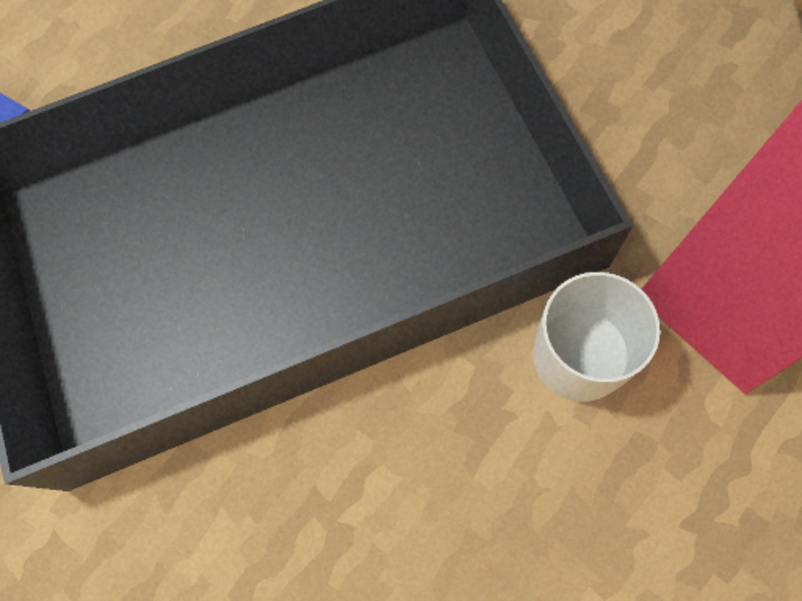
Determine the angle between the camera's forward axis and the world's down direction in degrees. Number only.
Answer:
19
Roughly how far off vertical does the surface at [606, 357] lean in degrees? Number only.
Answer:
90
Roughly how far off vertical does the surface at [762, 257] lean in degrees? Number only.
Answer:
13
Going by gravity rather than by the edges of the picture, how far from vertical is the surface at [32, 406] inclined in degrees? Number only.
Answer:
0
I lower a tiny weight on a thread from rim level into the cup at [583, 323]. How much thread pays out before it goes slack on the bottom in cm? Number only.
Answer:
4.7
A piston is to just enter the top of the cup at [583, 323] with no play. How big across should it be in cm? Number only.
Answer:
4.6
